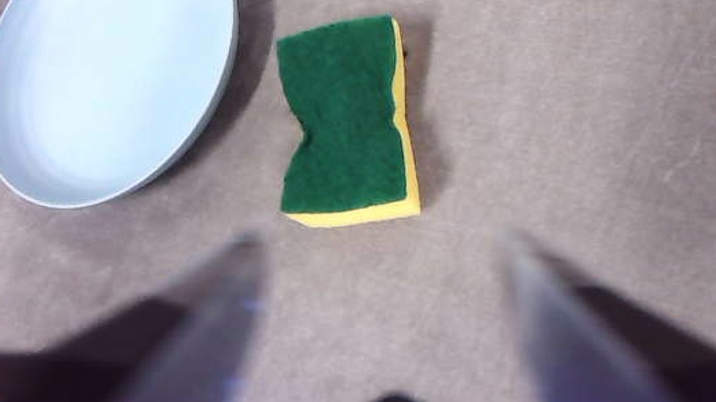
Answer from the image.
The plate at (107, 67) never gets reached by a sideways scan starting at the image centre if the scan goes which way, left or right?
Answer: right
If the robot kept only the left half of the image, would the plate at (107, 67) still be visible?
Answer: yes
